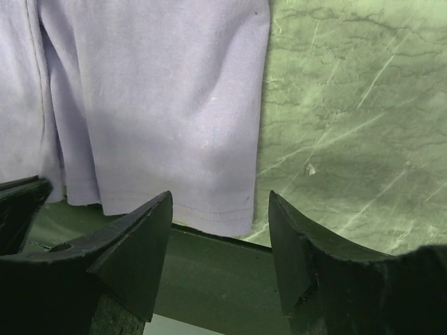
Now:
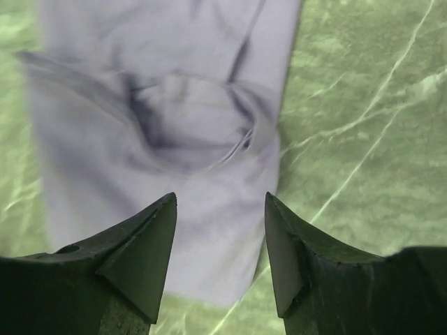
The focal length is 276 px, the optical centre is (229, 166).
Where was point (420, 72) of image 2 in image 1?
out of view
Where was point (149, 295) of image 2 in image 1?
on the gripper
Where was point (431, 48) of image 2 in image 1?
out of view
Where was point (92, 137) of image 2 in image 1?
out of view
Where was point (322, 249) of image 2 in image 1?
on the gripper
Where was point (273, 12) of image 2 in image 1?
out of view
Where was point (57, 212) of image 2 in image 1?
out of view
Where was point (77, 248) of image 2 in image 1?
on the gripper
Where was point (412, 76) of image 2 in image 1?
out of view
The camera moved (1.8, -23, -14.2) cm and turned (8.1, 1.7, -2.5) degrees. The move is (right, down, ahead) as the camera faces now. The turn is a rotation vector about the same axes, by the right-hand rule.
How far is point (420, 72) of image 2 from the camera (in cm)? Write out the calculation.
In image 1: out of view, so can't triangulate
Depth by eye ≈ 19.7 cm
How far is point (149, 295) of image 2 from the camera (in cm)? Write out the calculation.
In image 1: it moves with the camera, so can't triangulate
Depth by eye ≈ 10.0 cm
